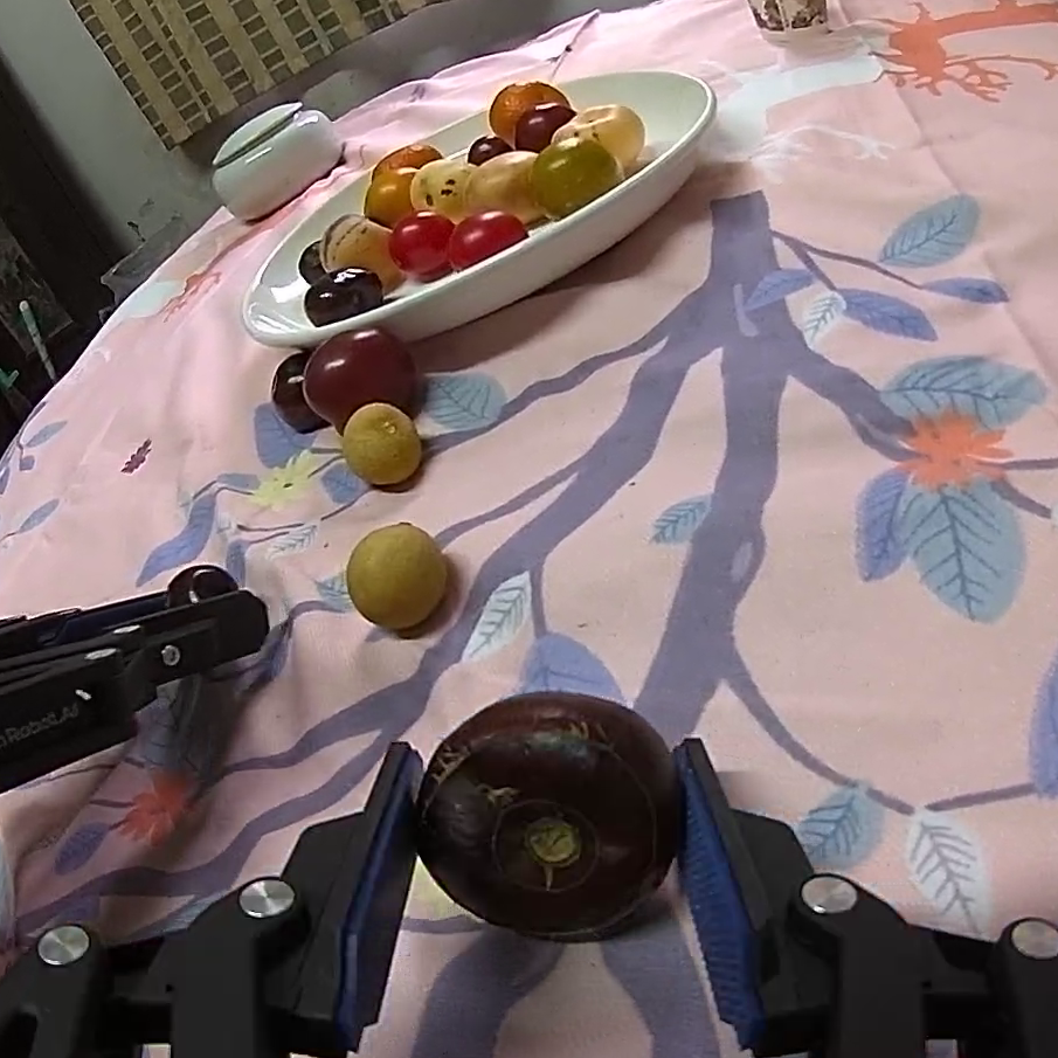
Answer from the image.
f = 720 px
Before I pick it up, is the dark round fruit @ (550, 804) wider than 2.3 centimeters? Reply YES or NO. YES
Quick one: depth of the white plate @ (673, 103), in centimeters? 30.1 centimeters
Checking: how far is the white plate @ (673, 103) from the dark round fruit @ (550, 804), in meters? 0.344 meters
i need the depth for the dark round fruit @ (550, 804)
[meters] 0.100 meters
